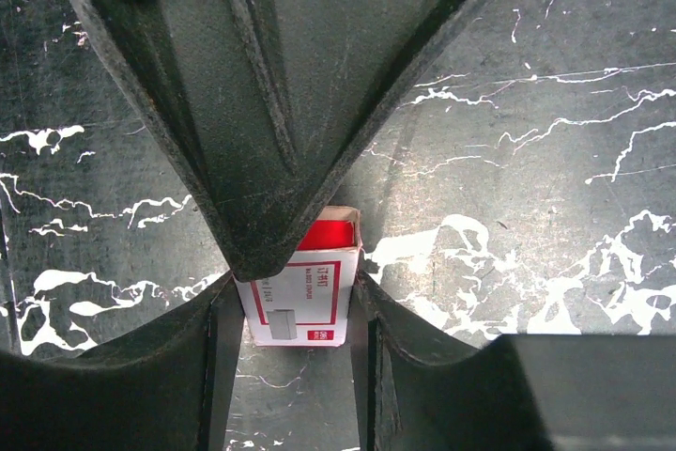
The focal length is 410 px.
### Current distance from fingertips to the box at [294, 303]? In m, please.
The fingertips are 0.015 m from the box at [294, 303].

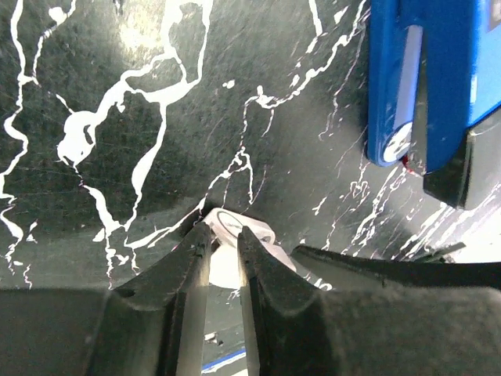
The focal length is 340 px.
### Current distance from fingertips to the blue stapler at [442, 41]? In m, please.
The fingertips are 0.112 m from the blue stapler at [442, 41].

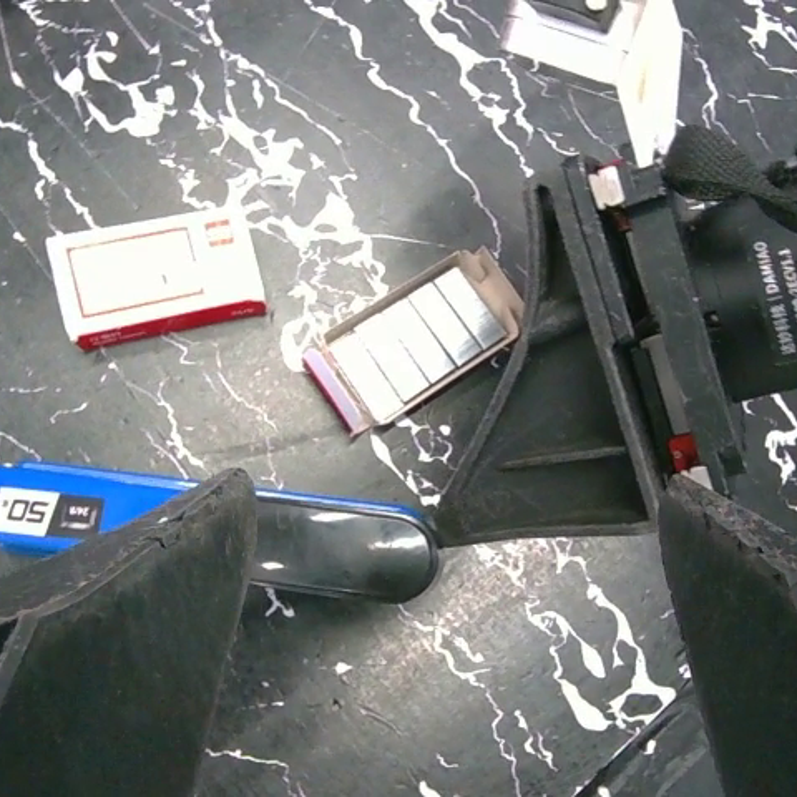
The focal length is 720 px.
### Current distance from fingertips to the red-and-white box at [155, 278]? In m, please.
The fingertips are 0.166 m from the red-and-white box at [155, 278].

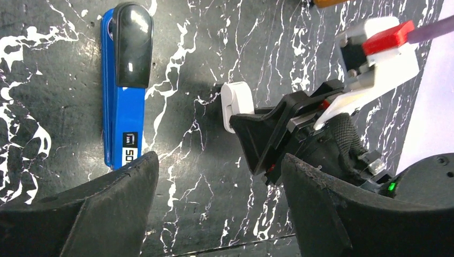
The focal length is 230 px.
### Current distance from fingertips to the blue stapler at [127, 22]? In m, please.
The fingertips are 0.122 m from the blue stapler at [127, 22].

